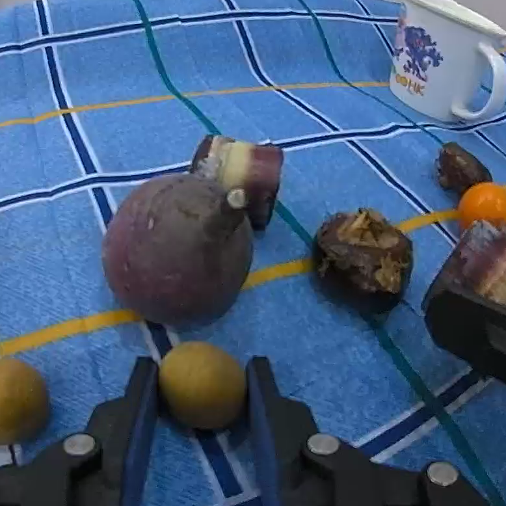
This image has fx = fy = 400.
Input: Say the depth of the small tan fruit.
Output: 10.5 cm
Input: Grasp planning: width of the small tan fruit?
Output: 2.5 cm
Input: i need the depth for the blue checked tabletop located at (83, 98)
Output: 24.1 cm
